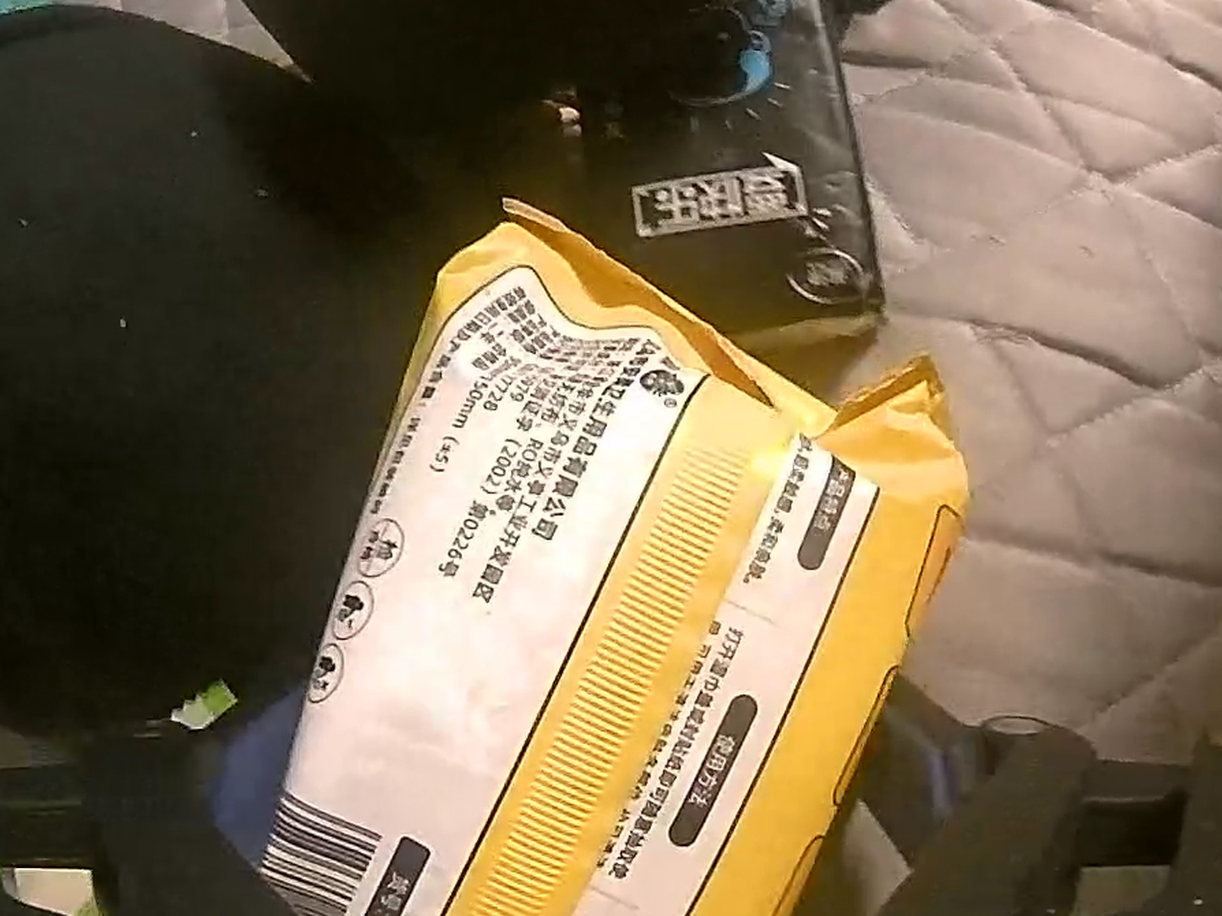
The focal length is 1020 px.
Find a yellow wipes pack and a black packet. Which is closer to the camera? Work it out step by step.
Yellow wipes pack: at (598, 625), depth ~ 11.5 cm
Black packet: at (734, 201), depth ~ 16.7 cm
Depths: 11.5 < 16.7
Closer to the camera: yellow wipes pack
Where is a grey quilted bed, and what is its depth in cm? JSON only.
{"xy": [1076, 10], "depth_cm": 20.8}
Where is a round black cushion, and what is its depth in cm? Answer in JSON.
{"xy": [51, 352], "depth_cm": 13.3}
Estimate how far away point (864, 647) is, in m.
0.121
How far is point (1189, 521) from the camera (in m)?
0.160
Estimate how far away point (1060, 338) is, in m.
0.176
